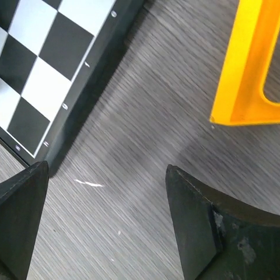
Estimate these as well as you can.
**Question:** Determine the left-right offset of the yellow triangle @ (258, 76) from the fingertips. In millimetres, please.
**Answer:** That's 73 mm to the right.

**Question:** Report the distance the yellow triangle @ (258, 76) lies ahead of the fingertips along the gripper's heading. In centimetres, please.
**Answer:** 1.7 cm more.

